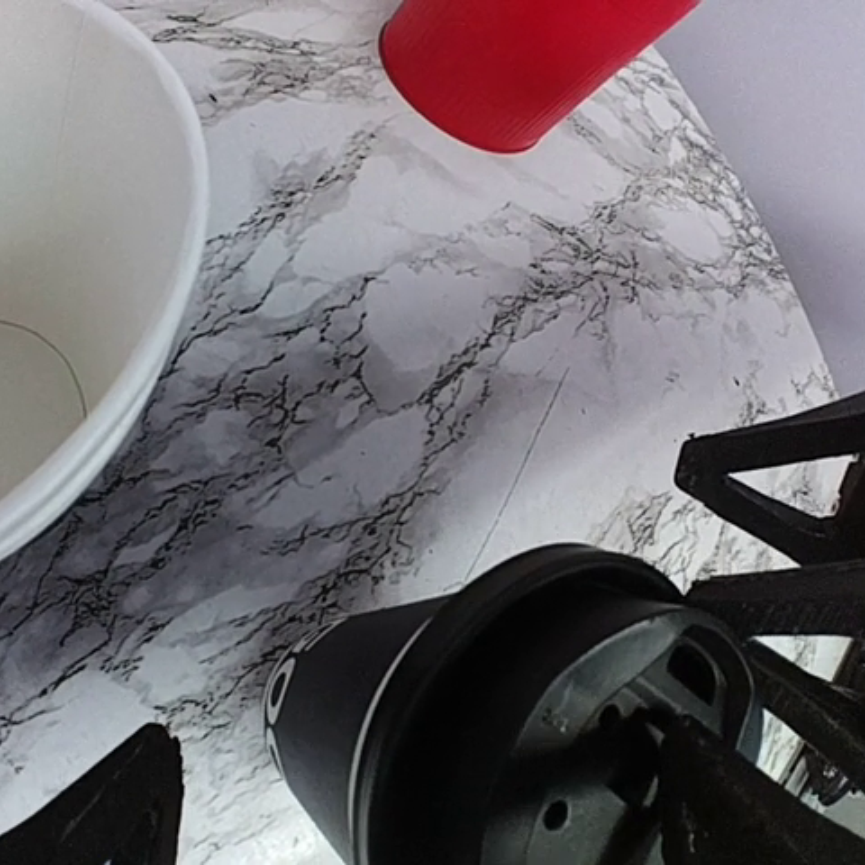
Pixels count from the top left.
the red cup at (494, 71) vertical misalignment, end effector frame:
Up: 5.5 in.
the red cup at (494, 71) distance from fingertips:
10.3 in.
